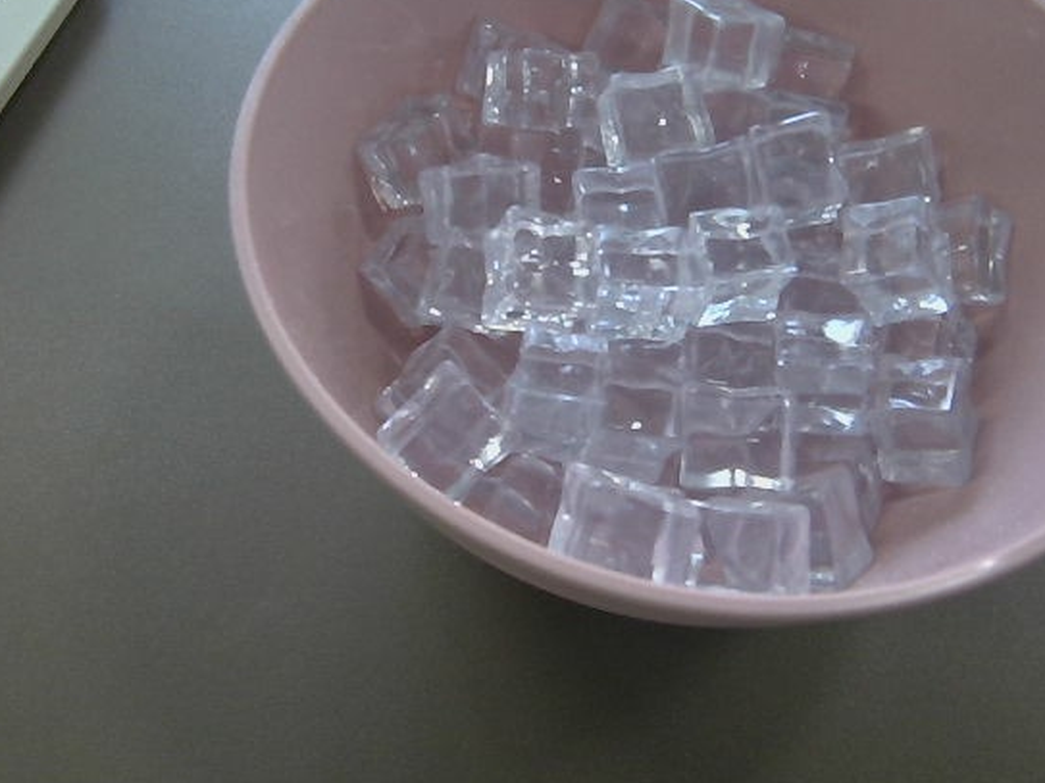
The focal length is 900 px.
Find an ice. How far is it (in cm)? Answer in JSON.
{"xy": [726, 37], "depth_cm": 27.8}
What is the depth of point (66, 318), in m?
0.290
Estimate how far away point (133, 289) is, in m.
0.297
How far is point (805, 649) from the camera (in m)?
0.247
